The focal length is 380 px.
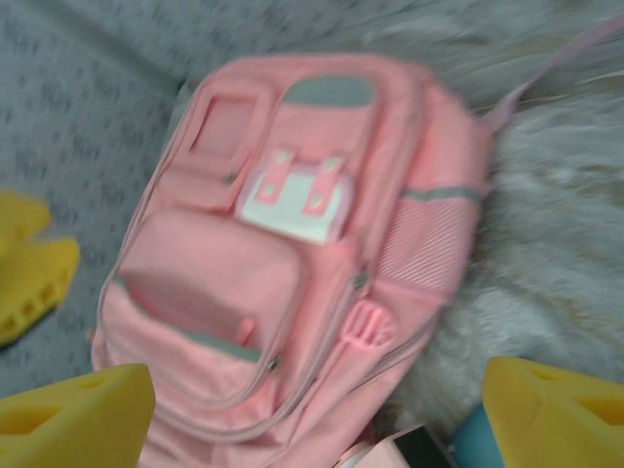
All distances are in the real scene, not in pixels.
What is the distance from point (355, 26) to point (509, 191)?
11.81 inches

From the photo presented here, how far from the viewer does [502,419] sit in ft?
0.28

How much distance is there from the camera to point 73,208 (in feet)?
2.06

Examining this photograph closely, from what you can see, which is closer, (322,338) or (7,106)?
(322,338)

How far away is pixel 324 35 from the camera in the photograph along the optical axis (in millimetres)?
513

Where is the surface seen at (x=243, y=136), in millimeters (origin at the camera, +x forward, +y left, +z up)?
(407, 75, 105)

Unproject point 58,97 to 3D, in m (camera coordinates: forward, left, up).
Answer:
(0.606, 0.409, 0.219)

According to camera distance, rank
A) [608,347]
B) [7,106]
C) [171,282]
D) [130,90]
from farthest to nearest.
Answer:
[130,90], [7,106], [171,282], [608,347]

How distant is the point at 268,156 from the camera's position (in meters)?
0.37

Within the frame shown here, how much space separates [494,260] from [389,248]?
0.09 meters

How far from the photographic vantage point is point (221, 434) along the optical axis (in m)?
0.30

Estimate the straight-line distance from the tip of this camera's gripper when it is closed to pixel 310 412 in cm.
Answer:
21.1

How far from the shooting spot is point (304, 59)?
40.6 cm

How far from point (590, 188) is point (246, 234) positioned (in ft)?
0.91

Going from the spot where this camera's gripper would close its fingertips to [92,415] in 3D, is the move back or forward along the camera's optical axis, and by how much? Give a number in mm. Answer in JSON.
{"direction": "back", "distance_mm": 22}

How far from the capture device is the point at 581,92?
30.4 centimetres

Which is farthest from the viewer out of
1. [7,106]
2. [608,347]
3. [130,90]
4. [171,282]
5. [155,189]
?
[130,90]

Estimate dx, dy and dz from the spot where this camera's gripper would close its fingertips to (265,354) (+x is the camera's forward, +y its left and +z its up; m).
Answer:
(0.186, 0.036, -0.053)

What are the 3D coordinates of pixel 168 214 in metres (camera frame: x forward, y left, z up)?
(0.396, 0.151, 0.021)

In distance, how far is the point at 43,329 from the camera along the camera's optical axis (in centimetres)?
60.7

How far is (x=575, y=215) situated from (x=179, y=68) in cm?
67.6

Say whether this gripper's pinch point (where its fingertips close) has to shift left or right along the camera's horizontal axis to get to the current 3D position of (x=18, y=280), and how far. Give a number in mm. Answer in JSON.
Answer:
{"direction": "left", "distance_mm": 161}

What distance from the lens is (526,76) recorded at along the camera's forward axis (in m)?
0.33

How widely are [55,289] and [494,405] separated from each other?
0.746ft

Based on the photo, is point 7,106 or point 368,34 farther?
point 7,106

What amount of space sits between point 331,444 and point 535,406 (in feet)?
0.84

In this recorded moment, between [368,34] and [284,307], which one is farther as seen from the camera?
[368,34]
